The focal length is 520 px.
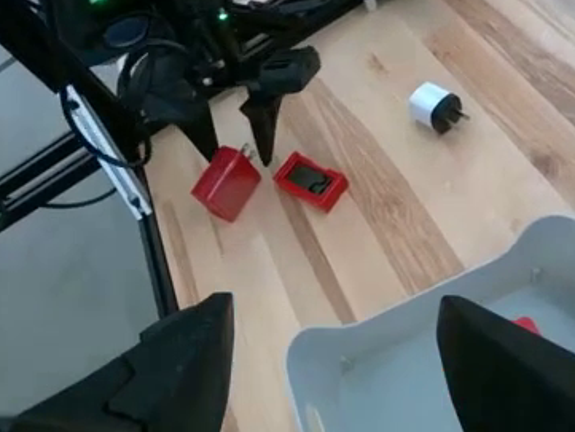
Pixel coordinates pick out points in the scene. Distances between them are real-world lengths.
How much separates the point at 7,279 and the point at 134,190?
1860mm

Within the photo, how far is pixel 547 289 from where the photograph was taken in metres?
0.35

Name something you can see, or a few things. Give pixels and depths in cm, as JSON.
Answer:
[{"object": "pale grey tray", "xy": [543, 257], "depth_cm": 33.4}, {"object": "red block", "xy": [228, 185], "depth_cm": 47.9}]

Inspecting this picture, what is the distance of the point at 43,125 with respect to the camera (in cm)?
246.0

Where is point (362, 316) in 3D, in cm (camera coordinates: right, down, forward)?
(5.8, 7.8, 39.8)

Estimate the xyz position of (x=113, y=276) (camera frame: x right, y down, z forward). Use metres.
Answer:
(-0.627, 0.219, 1.857)

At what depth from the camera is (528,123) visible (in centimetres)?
42.3

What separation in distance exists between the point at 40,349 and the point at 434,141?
1792 mm

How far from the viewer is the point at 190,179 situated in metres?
0.55

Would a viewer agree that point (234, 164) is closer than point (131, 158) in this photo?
Yes

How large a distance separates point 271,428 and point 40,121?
2491 millimetres

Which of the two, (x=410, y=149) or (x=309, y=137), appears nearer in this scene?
(x=410, y=149)

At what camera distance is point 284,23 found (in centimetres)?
57.4

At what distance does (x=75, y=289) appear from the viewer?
1904 millimetres

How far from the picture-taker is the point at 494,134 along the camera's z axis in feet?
1.41

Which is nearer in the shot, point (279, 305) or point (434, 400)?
point (434, 400)

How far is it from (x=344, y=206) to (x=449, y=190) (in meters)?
0.09

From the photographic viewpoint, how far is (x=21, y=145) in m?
2.46
